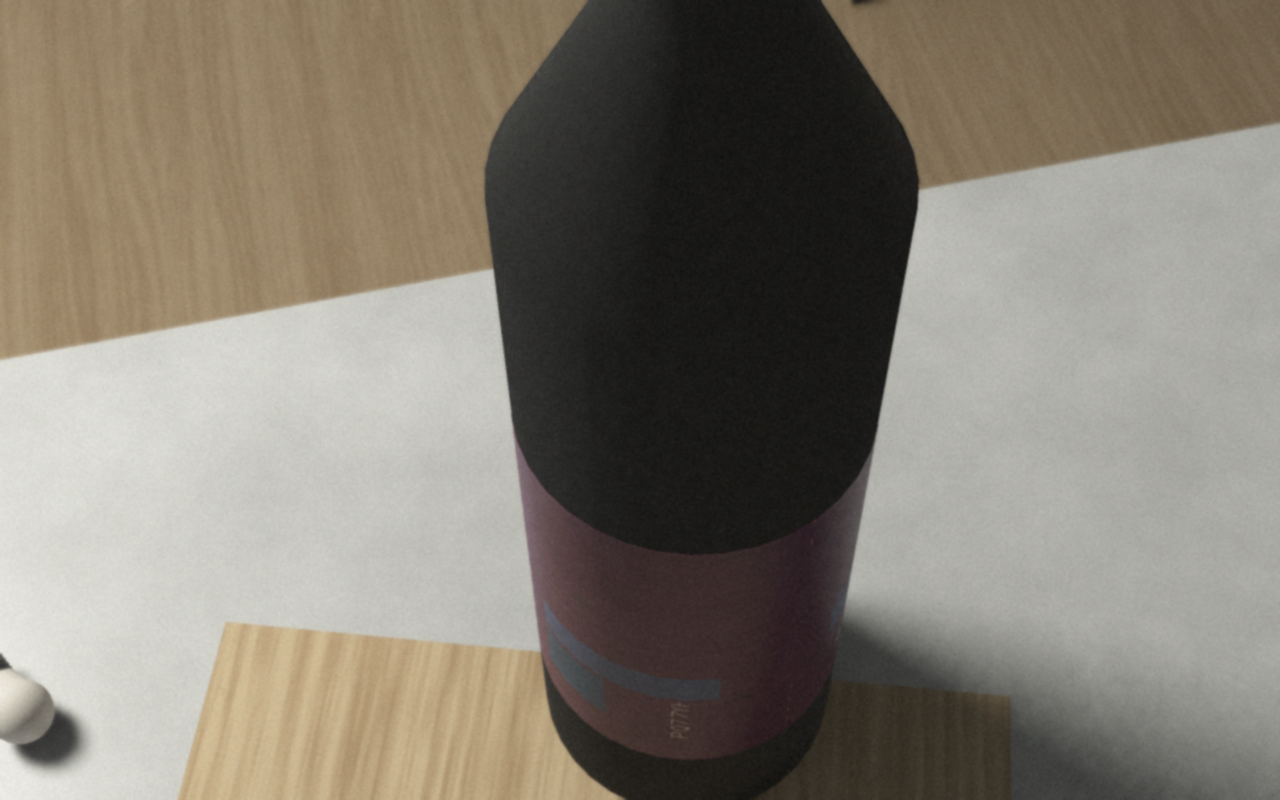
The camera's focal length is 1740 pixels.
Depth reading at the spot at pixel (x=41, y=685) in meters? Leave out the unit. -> 0.531
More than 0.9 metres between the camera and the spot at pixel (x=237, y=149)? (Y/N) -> Y
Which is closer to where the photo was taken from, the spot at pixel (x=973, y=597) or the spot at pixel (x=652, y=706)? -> spot at pixel (x=652, y=706)
